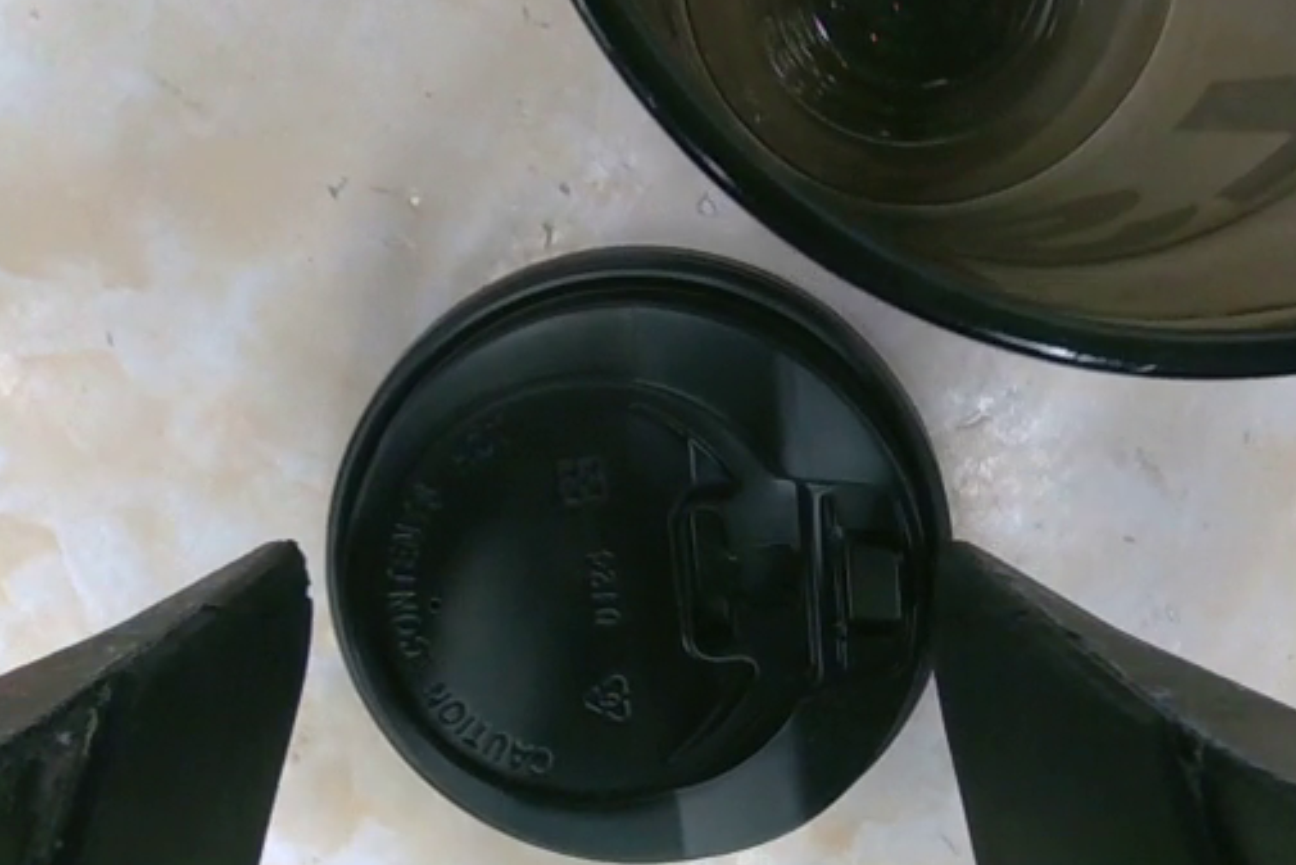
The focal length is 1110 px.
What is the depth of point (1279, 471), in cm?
16.0
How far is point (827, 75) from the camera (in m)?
0.154
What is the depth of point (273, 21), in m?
0.155
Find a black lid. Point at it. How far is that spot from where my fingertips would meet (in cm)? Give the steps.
Where the fingertips would meet: pixel (618, 566), depth ≈ 14.9 cm
Black lid: pixel (642, 509), depth ≈ 14.3 cm
Ahead = object depth − fingertip depth = 14.3 − 14.9 = -0.6 cm
Right of the fingertips ≈ 0.3 cm
Down from the fingertips ≈ -0.8 cm
Total distance = √(ahead² + right² + down²) = √((-0.6)² + 0.3² + (-0.8)²) = 1.0 cm
